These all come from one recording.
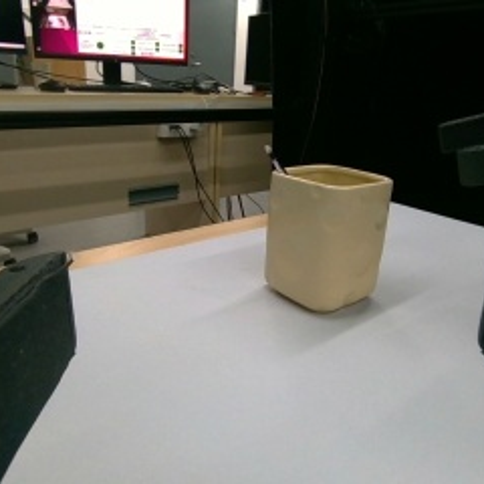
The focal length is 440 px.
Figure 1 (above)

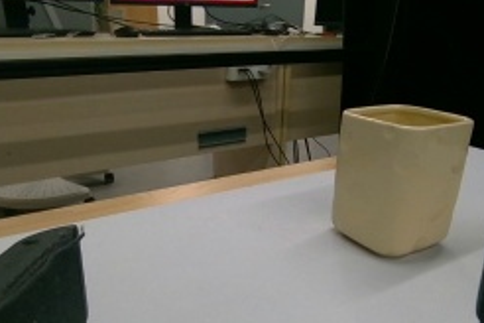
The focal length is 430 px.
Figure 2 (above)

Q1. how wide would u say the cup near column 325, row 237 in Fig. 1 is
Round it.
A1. ~10 cm

